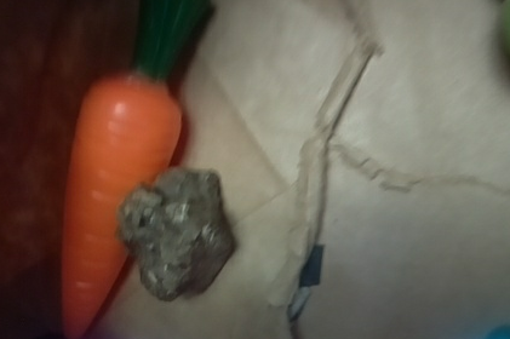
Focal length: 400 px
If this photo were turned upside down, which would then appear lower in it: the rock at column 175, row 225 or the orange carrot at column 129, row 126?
the orange carrot

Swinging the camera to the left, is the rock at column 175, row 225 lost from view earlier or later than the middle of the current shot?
later

